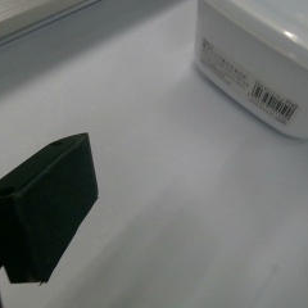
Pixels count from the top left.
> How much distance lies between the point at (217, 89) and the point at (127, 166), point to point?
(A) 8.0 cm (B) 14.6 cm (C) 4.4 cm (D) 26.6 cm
A
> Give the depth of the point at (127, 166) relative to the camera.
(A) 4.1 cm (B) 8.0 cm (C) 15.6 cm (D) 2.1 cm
C
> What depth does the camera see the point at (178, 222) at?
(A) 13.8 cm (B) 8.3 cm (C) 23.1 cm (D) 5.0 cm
A
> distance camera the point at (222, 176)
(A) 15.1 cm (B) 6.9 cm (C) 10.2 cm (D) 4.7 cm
A
